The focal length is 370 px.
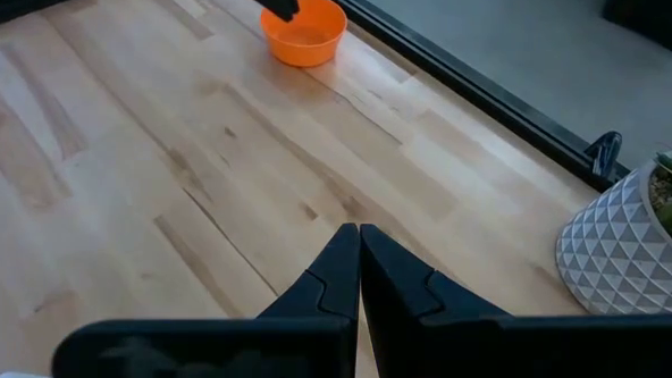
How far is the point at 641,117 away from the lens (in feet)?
5.826

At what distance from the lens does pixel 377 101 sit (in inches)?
19.31

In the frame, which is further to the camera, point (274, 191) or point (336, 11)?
point (336, 11)

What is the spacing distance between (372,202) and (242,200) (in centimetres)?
14.2

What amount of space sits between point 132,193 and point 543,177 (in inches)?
18.62

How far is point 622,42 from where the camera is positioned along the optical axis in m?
2.076

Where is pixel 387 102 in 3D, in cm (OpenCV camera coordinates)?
(6.9, -11.5, 49.1)

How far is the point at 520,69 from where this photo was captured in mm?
1887

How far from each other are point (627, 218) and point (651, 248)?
28 millimetres

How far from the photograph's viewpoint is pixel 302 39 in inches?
21.23

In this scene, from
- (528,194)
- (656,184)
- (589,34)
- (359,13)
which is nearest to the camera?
(656,184)

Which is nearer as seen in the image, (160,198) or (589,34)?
(160,198)

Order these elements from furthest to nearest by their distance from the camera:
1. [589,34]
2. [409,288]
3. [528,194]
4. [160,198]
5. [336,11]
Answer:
[589,34] > [336,11] > [528,194] > [160,198] > [409,288]

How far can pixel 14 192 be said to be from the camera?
37.9cm

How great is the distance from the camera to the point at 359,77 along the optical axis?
0.511 meters

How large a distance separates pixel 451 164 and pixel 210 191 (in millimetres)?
281

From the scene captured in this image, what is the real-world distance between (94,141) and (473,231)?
441mm

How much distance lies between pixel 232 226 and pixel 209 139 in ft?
0.395

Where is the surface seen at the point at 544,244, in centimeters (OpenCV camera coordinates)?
(22.5, 6.0, 40.1)

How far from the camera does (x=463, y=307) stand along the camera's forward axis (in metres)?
0.063

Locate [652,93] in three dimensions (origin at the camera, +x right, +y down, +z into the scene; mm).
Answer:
(1611, -486, 1870)

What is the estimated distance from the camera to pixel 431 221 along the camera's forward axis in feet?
1.326
